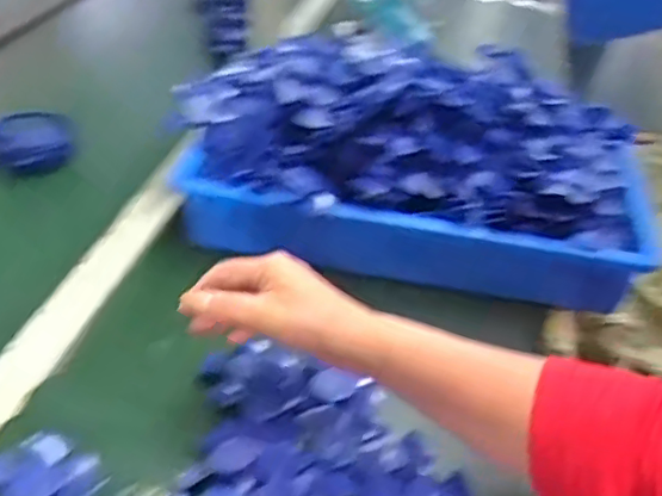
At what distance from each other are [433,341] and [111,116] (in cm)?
81.1

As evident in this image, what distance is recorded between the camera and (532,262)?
621 mm

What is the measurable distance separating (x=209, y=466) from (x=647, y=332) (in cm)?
55.0

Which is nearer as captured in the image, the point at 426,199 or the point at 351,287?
the point at 426,199

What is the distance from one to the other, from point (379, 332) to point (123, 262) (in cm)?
28.0

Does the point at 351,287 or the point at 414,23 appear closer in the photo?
the point at 351,287

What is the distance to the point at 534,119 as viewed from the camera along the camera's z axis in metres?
0.672

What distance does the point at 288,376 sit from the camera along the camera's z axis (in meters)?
0.562

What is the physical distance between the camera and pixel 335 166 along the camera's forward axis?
2.052ft

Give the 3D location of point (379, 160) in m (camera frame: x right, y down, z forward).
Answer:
(0.042, -0.075, 0.621)

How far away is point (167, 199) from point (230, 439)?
23.1 cm

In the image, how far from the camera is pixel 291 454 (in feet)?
1.617

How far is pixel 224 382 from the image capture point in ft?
1.808

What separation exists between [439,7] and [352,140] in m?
0.518

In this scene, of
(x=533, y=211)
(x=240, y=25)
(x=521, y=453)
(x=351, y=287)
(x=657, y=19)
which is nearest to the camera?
(x=521, y=453)

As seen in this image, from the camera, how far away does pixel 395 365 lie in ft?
1.506

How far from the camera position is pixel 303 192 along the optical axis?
61.8cm

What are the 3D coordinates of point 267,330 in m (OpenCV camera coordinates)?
(-0.041, 0.054, 0.471)

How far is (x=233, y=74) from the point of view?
751mm

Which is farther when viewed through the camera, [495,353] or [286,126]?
[286,126]

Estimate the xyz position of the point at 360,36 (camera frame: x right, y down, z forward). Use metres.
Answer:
(0.043, -0.303, 1.034)

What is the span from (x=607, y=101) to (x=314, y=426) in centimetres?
204.3

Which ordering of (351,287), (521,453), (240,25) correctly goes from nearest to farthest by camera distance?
1. (521,453)
2. (351,287)
3. (240,25)
